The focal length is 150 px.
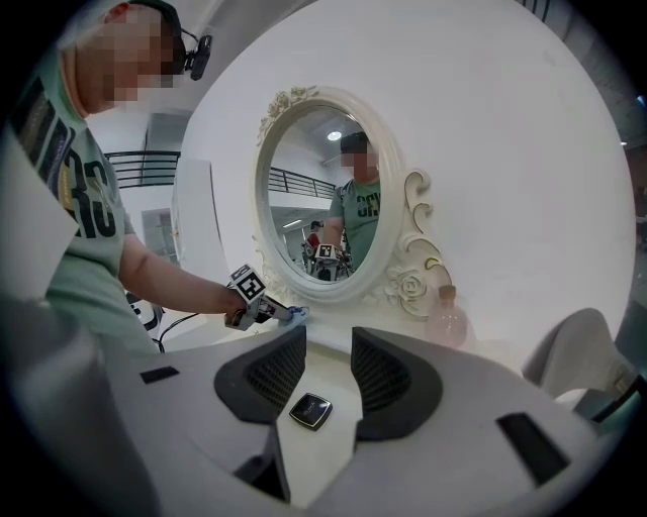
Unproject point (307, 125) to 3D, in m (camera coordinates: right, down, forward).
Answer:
(-0.061, -0.427, 0.415)

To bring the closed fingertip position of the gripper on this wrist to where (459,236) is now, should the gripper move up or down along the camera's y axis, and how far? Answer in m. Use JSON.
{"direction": "up", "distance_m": 0.088}

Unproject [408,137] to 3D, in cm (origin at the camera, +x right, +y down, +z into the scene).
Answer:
(17.3, -24.5, 25.0)

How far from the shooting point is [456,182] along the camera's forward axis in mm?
226

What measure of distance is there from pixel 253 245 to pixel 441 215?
0.720 m

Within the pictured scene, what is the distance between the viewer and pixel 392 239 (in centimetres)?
30.4

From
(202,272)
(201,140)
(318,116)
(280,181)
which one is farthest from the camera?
(201,140)

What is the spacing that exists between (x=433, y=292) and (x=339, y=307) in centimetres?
25.7

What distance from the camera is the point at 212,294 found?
306mm

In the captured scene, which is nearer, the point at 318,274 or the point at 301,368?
the point at 301,368

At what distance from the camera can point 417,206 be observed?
26.6 centimetres

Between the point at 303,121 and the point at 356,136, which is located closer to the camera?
the point at 356,136

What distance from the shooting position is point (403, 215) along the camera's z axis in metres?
0.283

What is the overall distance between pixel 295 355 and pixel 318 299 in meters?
0.377

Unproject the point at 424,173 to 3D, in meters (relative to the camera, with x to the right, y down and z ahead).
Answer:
(0.187, -0.156, 0.242)

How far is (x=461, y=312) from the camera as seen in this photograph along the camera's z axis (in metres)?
0.209

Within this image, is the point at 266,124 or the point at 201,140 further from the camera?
the point at 201,140

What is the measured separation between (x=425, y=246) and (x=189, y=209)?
50.53 inches

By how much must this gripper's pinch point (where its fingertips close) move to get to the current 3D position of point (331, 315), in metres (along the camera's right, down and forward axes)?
(0.022, 0.136, 0.346)

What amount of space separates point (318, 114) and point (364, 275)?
0.500 meters

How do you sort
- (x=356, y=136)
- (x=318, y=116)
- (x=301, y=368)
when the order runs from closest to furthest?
(x=301, y=368), (x=356, y=136), (x=318, y=116)

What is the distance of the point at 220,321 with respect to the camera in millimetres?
882

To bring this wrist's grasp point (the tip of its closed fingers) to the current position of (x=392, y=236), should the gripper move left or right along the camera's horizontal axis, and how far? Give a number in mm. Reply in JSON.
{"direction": "right", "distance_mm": 146}

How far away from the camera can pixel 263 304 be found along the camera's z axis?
371 millimetres

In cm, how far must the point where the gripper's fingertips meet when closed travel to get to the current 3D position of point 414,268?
27.0

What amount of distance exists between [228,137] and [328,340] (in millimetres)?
1159

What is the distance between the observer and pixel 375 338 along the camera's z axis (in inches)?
3.42
